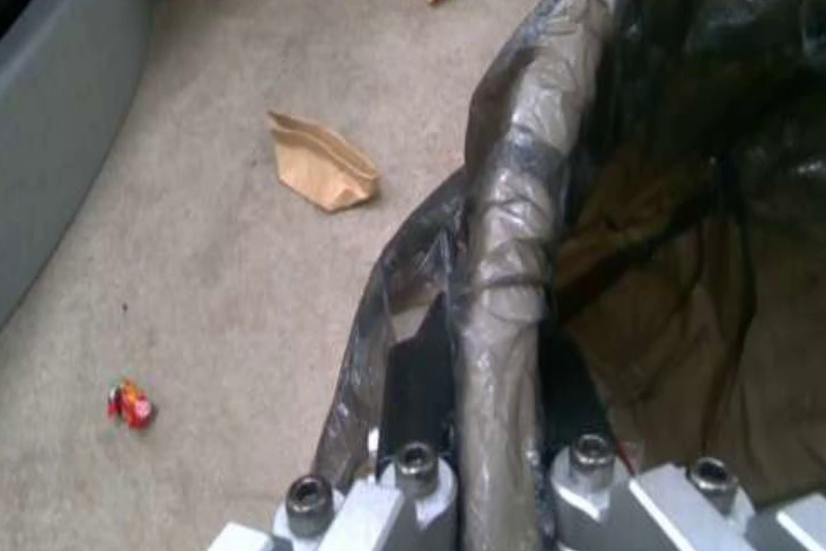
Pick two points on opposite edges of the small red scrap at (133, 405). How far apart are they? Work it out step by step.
Real size: about 5.7 cm
Opposite edges: (110, 392), (152, 416)
Apparent size = sqrt((152 - 110)^2 + (416 - 392)^2) = 48 px
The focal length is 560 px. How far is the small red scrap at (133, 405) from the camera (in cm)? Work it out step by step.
Depth = focal length * real size / apparent size = 560 * 5.7 / 48 = 66.5 cm
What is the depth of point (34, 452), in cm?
63.3
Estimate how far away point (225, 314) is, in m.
0.713
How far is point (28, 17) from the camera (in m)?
0.735
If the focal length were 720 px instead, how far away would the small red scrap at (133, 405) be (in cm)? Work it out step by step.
Depth = focal length * real size / apparent size = 720 * 5.7 / 48 = 85.5 cm
